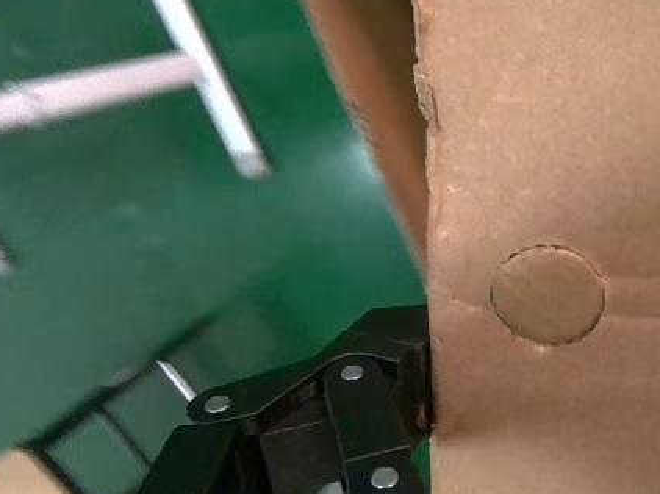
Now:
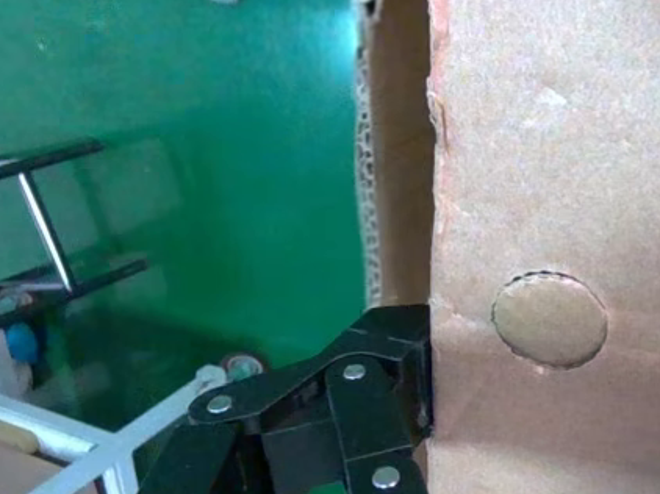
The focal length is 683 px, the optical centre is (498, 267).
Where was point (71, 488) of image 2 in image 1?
out of view
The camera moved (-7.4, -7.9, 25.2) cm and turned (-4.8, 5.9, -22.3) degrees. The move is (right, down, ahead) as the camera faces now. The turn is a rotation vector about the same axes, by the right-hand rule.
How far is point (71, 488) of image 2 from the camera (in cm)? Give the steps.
In image 1: out of view, so can't triangulate
Depth ≈ 101.6 cm
